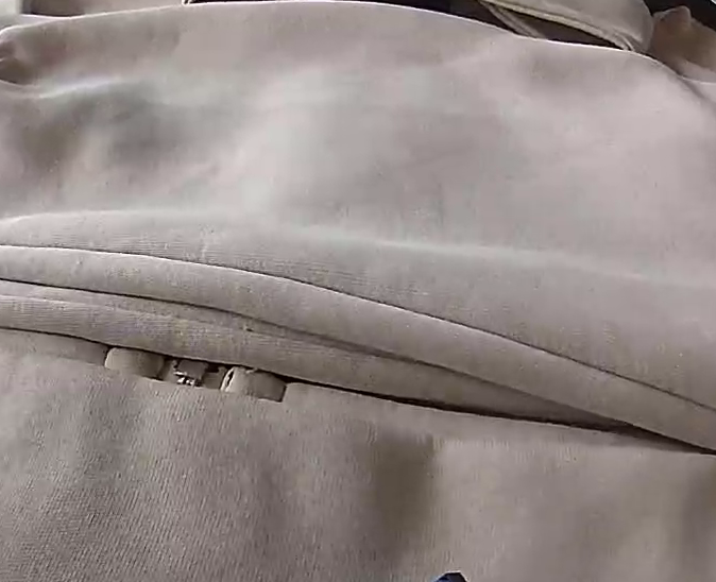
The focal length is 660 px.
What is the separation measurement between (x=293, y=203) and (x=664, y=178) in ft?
0.375

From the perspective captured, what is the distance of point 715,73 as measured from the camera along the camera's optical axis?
0.846 feet

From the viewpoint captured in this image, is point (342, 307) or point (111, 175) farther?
point (111, 175)

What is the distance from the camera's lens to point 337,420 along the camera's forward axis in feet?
0.446

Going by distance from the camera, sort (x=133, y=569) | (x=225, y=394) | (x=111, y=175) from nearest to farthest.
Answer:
(x=133, y=569), (x=225, y=394), (x=111, y=175)

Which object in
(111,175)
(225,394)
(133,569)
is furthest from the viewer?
(111,175)

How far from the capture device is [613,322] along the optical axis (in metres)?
0.138

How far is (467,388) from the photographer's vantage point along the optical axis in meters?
0.140

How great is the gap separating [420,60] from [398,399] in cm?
14.0

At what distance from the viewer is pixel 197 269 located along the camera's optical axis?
0.495 ft

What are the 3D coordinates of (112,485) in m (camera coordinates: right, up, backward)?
(-0.051, -0.040, -0.125)

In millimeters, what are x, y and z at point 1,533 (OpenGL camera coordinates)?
(-75, -50, -117)

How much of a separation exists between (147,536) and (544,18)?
23.4 centimetres

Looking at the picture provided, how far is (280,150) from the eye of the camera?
202 mm

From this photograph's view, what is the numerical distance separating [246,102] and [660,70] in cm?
15.5

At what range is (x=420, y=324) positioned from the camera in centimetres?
14.0

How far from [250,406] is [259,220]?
2.20 inches

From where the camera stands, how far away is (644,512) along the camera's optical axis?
0.123 meters

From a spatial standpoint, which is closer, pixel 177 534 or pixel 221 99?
pixel 177 534

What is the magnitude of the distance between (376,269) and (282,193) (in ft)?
0.169

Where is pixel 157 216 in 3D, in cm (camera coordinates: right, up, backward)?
(-5.3, 2.1, -17.1)

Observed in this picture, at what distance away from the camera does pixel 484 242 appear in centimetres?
17.1

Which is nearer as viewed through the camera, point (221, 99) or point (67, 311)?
point (67, 311)
